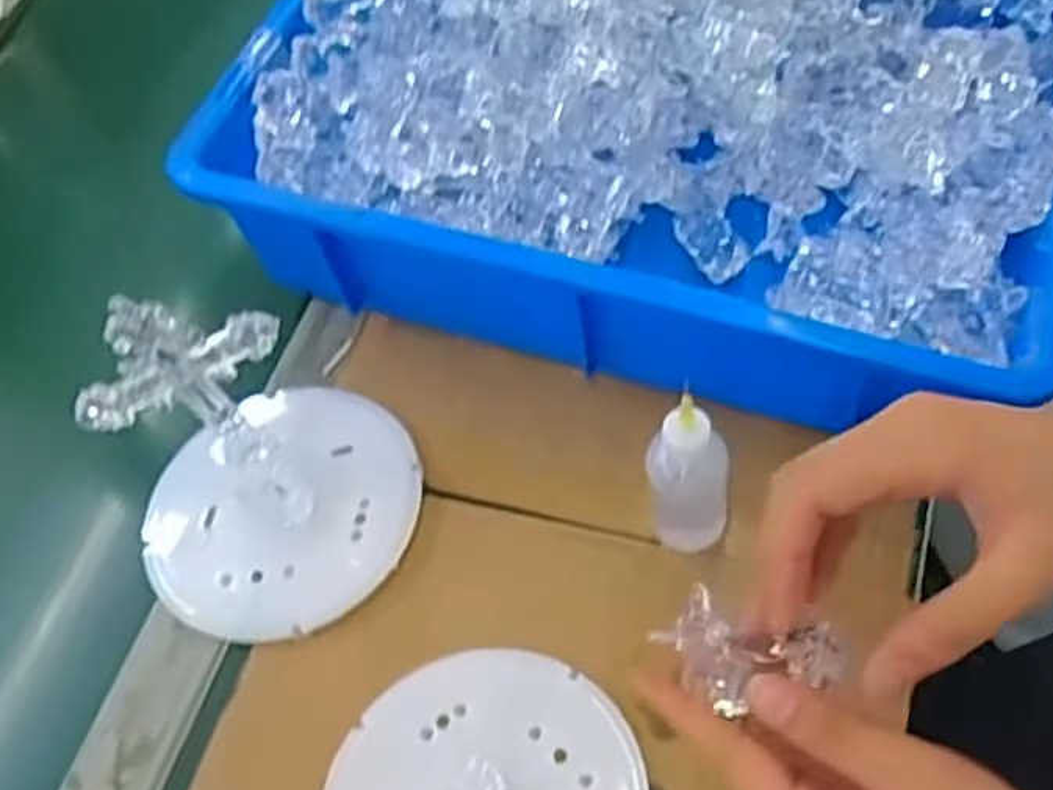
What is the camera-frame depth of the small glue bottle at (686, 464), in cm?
42.6
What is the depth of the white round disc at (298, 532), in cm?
46.8
